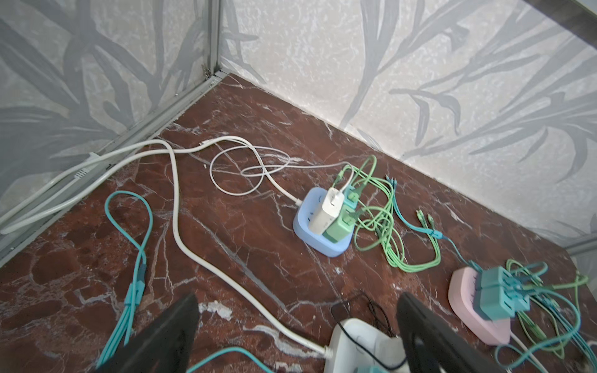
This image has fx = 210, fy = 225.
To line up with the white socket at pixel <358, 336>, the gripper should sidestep right.
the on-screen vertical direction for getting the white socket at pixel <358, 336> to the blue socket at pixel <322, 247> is up
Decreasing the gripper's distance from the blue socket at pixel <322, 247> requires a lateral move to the right.
